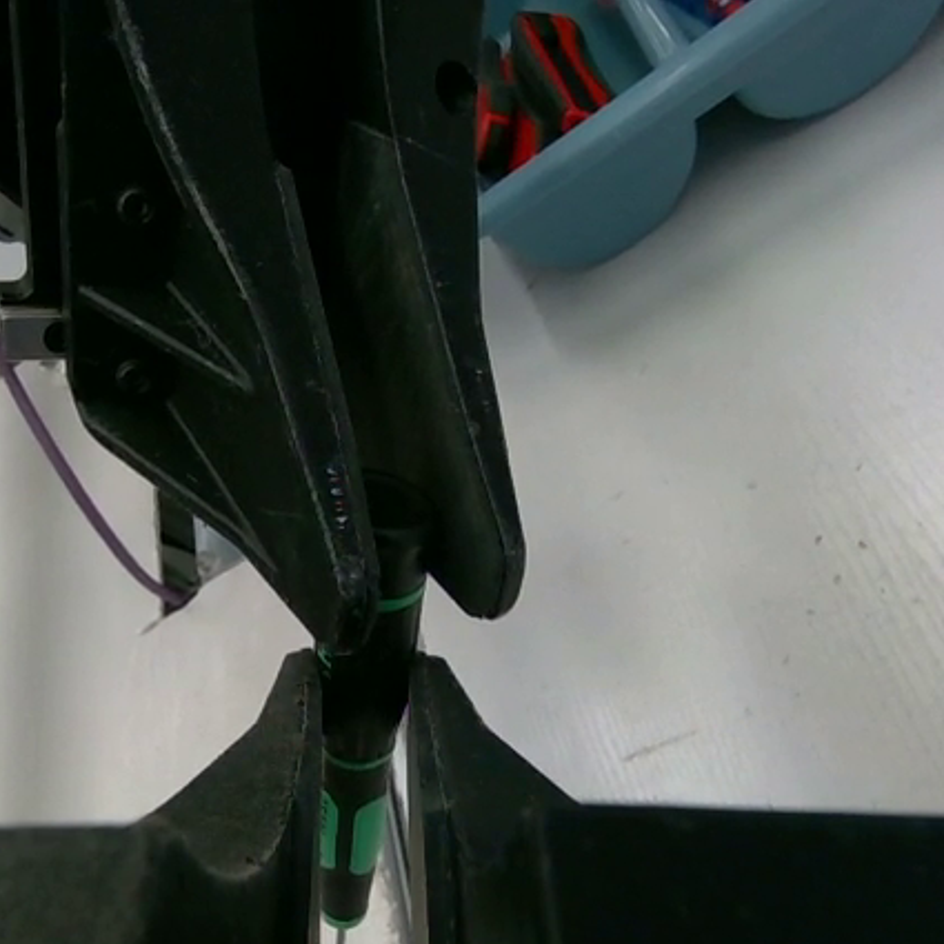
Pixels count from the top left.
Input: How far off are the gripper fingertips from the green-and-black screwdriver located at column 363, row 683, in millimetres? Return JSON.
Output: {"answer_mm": 11}
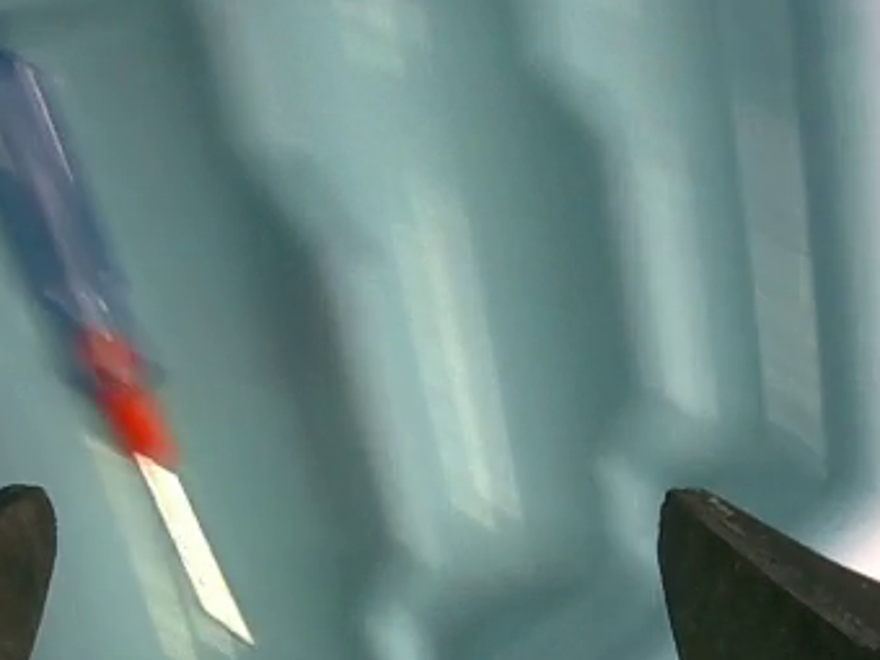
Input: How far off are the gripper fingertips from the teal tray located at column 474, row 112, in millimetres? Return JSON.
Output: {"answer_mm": 239}
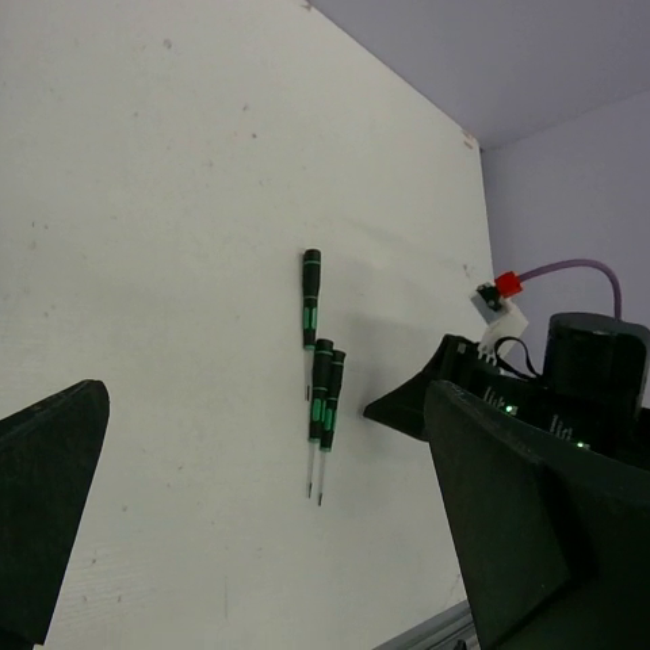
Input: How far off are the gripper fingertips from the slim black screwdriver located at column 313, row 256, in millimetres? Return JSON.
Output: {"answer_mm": 377}
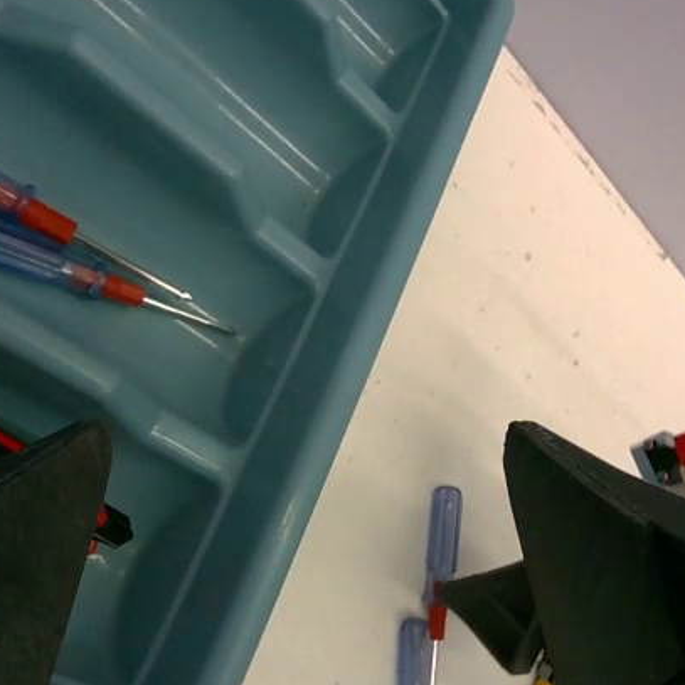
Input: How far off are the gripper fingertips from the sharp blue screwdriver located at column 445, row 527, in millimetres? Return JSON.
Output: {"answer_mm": 333}
